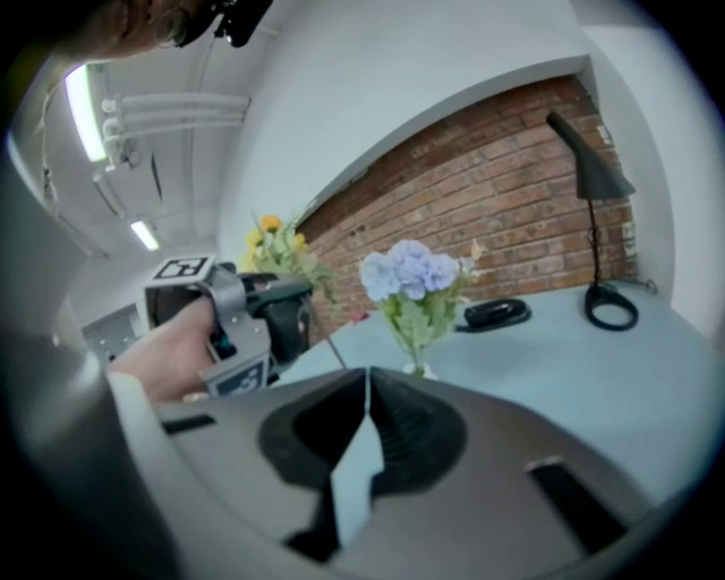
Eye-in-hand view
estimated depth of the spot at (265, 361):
11.6 cm
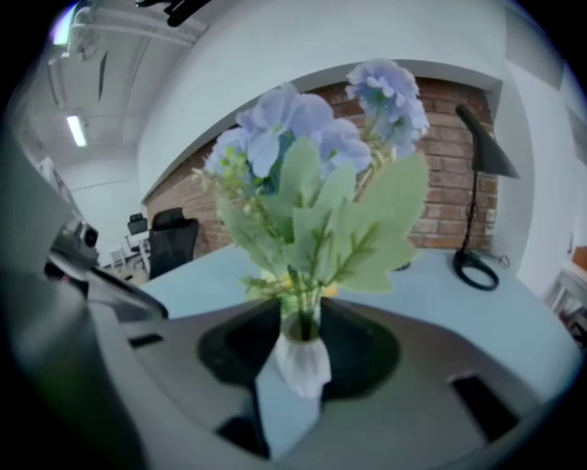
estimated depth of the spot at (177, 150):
83.7 cm
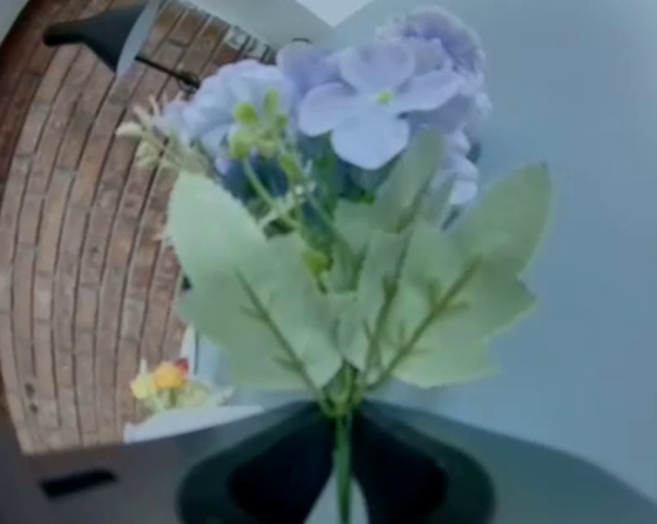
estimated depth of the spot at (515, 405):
8.0 cm
